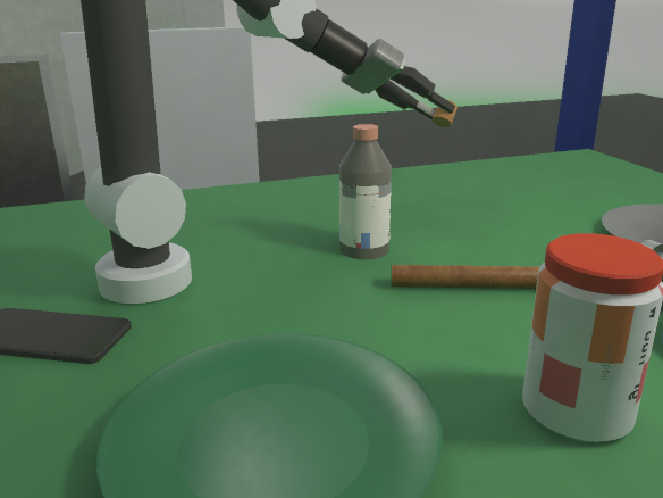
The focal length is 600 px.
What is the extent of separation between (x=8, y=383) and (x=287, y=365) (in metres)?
0.242

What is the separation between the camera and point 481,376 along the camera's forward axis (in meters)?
0.519

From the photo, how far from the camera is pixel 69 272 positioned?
0.725 meters

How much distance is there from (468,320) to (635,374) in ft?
0.670

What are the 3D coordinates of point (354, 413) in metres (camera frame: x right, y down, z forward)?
(0.018, 0.128, 0.471)

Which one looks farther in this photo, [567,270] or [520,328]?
[520,328]

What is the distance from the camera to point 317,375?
51.0 cm

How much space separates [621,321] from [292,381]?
259mm

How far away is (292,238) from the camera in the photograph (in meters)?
0.817

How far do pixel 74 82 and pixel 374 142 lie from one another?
2212 millimetres

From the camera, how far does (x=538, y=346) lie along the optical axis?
44.2 cm

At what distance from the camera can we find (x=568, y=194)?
38.24 inches

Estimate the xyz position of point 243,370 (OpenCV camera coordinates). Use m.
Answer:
(-0.076, 0.104, 0.515)

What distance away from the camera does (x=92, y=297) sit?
664 millimetres

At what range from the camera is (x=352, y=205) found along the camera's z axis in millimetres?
725

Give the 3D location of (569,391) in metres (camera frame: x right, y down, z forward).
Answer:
(0.169, 0.101, 0.428)

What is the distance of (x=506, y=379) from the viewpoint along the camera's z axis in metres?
0.516

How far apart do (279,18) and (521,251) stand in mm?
448

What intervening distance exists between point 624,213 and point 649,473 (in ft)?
1.715
